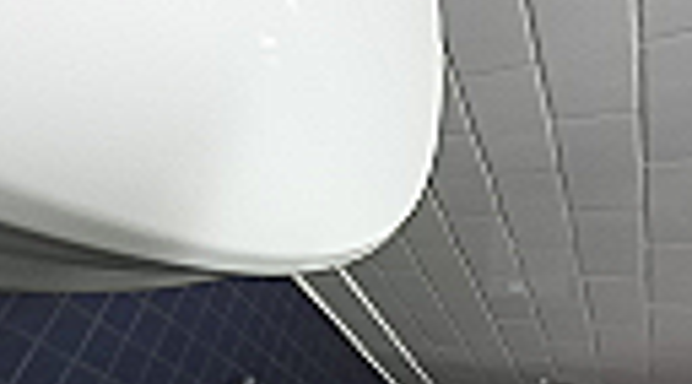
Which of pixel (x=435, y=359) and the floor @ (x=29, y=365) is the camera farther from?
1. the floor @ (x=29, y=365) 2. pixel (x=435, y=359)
2. pixel (x=435, y=359)
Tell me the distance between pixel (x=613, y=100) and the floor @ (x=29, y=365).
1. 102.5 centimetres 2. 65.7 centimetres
2. 65.7 centimetres
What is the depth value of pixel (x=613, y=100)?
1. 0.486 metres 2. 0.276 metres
1. 0.486 metres
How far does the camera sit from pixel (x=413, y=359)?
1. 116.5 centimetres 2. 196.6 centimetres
1. 116.5 centimetres
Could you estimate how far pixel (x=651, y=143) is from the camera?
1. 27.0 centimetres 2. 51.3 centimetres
2. 51.3 centimetres
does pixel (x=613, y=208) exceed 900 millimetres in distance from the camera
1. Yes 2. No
2. No
